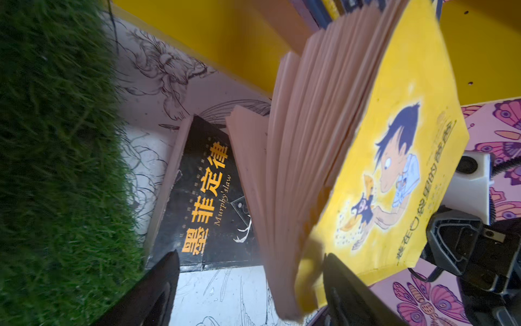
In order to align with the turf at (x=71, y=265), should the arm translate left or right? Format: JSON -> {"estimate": "left"}
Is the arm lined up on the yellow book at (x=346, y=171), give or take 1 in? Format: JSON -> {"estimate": false}
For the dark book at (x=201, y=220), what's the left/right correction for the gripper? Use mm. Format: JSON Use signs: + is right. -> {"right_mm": -52}
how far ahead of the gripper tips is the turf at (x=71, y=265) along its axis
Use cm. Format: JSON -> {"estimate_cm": 1.6}
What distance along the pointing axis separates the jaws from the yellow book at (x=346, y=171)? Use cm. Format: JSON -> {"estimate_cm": 1.1}
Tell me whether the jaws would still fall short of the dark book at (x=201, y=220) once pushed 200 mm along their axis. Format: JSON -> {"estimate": false}
